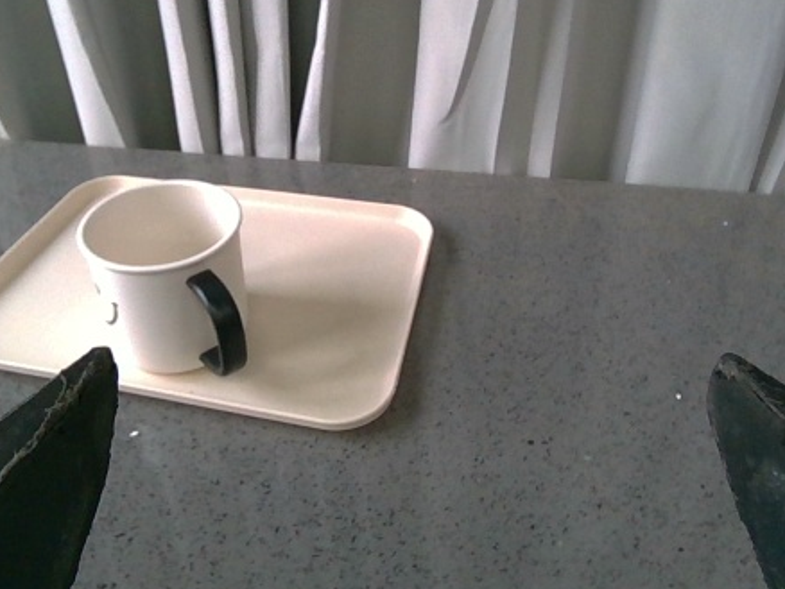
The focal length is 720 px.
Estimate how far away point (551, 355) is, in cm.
44.1
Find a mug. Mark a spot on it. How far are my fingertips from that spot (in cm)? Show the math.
Where the fingertips would meet: pixel (411, 373), depth ≈ 10.0 cm
Mug: pixel (158, 244), depth ≈ 45.7 cm
Forward = object depth − fingertip depth = 45.7 − 10.0 = 35.7 cm
Right of the fingertips ≈ -13.4 cm
Down from the fingertips ≈ -0.2 cm
Straight-line distance = √(forward² + right² + down²) = √(35.7² + (-13.4)² + (-0.2)²) = 38.1 cm
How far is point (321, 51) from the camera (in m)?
0.591
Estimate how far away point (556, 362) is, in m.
0.436
